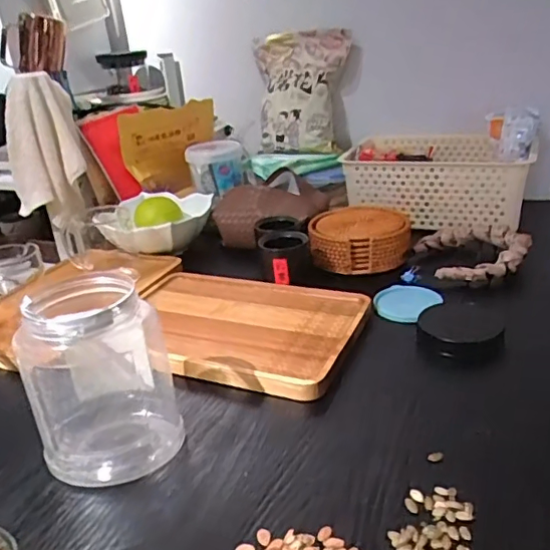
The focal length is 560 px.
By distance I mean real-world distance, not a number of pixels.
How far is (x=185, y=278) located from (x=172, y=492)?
0.368 meters

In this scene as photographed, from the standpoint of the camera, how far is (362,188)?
91.2 cm

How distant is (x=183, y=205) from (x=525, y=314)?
572mm

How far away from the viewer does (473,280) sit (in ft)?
2.354

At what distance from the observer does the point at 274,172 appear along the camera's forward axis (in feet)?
3.086

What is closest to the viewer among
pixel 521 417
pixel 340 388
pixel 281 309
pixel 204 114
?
pixel 521 417

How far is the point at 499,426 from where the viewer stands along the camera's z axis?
479mm

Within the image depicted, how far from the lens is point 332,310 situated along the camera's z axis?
66.8 centimetres

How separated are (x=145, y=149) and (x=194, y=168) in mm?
94

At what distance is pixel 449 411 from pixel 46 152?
0.718 meters

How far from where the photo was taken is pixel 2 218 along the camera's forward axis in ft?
3.696

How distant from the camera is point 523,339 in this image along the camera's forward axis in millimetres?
581

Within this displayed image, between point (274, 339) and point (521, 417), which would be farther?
point (274, 339)

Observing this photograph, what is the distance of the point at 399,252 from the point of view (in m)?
0.774

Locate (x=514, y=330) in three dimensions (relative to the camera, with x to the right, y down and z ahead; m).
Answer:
(0.258, 0.060, 0.601)

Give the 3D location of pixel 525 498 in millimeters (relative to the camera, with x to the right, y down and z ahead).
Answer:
(184, 164, 410)

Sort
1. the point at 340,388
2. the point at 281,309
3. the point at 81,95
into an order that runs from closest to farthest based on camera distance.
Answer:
the point at 340,388 → the point at 281,309 → the point at 81,95

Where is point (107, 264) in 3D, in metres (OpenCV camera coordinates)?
(-0.249, -0.016, 0.832)

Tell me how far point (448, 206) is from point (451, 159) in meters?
0.207

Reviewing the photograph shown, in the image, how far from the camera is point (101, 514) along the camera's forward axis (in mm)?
434

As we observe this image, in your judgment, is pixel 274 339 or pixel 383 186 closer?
pixel 274 339

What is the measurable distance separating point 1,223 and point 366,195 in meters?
0.739

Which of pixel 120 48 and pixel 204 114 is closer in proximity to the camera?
pixel 204 114
